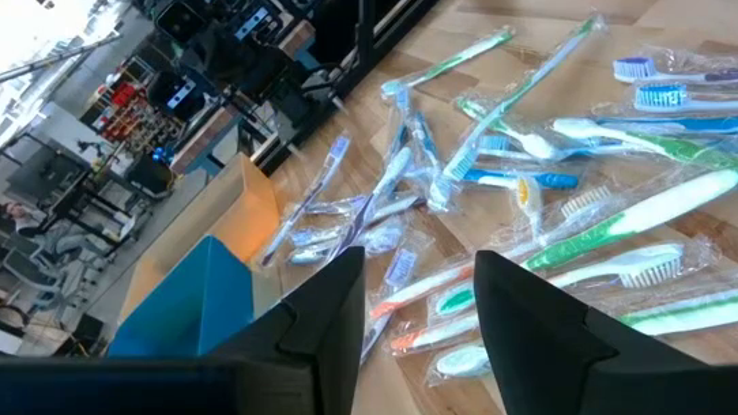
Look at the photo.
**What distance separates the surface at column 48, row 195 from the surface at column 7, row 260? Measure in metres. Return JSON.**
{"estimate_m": 0.700}

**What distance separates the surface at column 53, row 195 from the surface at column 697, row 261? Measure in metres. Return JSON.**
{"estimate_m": 5.355}

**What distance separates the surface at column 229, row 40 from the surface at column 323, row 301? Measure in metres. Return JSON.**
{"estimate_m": 0.537}

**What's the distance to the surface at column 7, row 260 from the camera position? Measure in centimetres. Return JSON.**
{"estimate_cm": 428.9}

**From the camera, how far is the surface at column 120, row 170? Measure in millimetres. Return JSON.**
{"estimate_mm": 4644}

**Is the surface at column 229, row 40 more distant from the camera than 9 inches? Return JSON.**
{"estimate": true}

